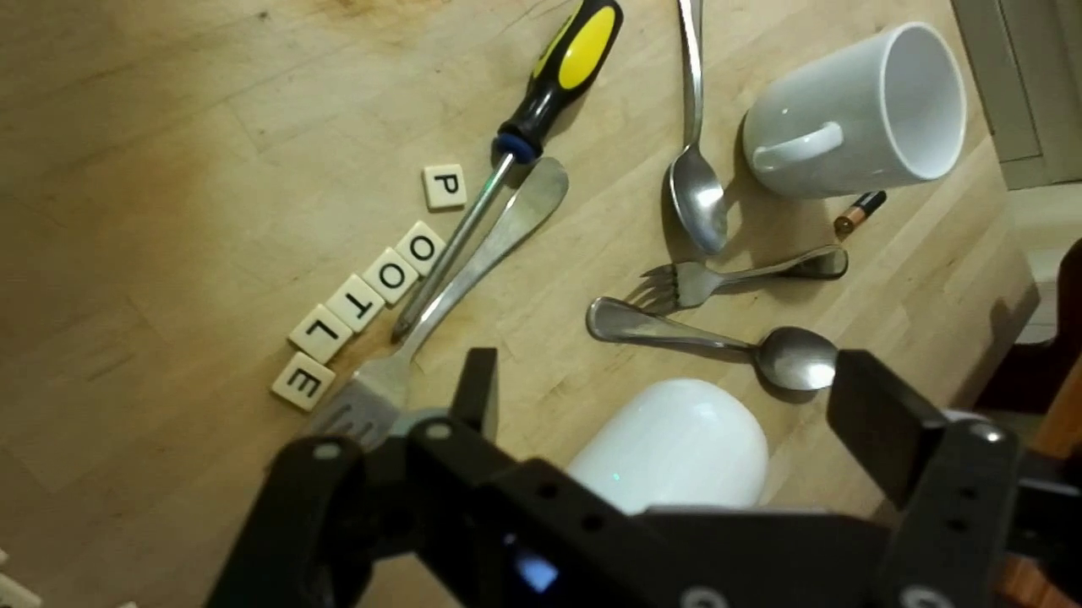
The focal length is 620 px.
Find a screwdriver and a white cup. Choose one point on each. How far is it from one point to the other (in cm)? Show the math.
Screwdriver: at (572, 57), depth ≈ 29.5 cm
White cup: at (855, 125), depth ≈ 31.2 cm
Offset in the image plane ≈ 14.5 cm
Depth offset = 31.2 - 29.5 = 1.7 cm
Total distance = √(offset in the image plane² + depth offset²) = √(14.5² + 1.7²) = 14.6 cm
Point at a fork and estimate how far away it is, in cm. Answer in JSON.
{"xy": [678, 285], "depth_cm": 35.6}
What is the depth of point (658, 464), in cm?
27.1
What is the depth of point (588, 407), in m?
0.33
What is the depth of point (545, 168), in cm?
31.3
